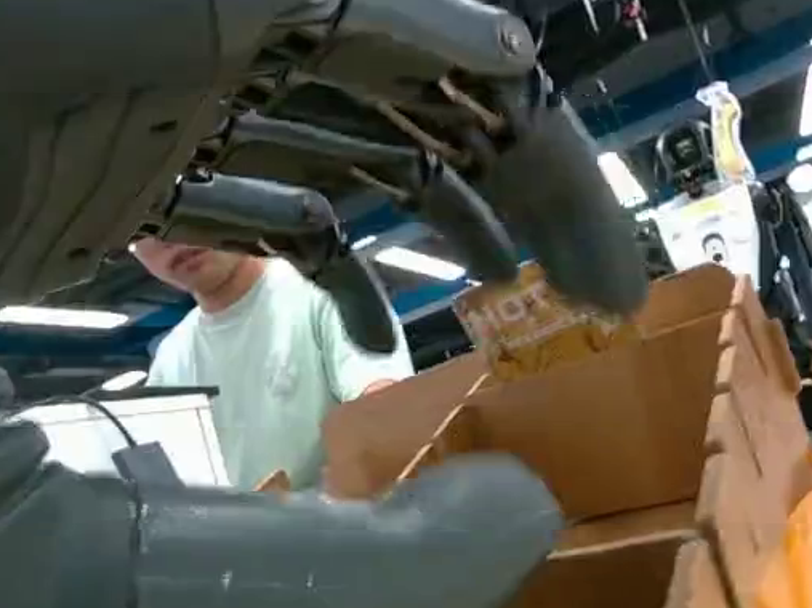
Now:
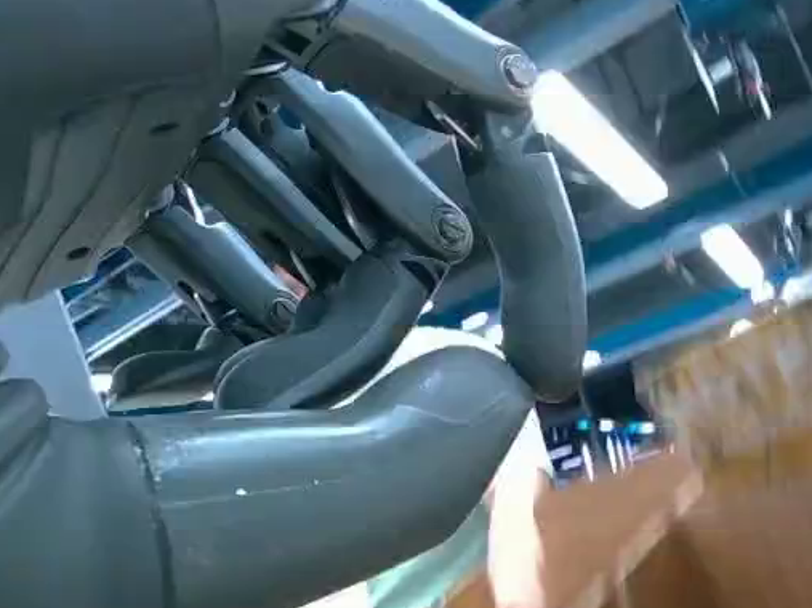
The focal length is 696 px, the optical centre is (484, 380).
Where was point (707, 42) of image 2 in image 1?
out of view
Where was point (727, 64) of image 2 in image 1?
out of view
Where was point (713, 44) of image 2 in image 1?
out of view
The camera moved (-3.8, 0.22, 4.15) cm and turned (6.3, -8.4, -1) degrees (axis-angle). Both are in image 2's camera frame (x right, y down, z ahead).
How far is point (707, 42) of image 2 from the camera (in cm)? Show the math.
Same point in image 1: out of view, so can't triangulate
Estimated depth ≈ 214.1 cm
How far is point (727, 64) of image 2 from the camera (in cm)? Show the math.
Same point in image 1: out of view, so can't triangulate
Estimated depth ≈ 211.5 cm
